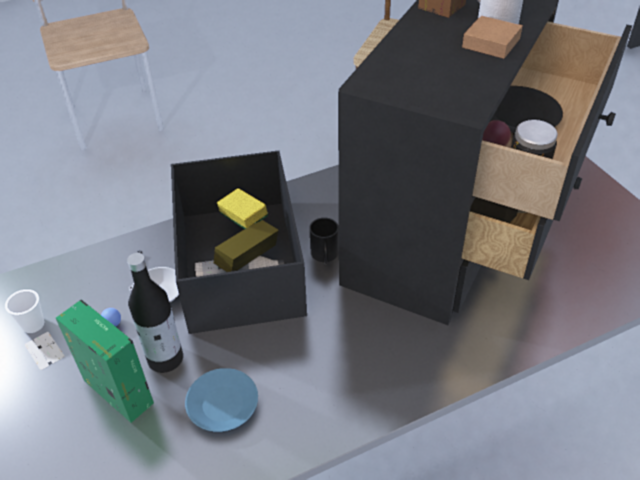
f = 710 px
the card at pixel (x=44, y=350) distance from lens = 1.50 m
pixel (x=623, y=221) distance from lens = 1.74 m
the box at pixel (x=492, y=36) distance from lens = 1.32 m
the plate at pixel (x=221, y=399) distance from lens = 1.40 m
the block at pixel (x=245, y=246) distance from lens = 1.54 m
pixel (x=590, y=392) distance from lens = 2.37 m
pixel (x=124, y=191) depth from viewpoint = 3.16 m
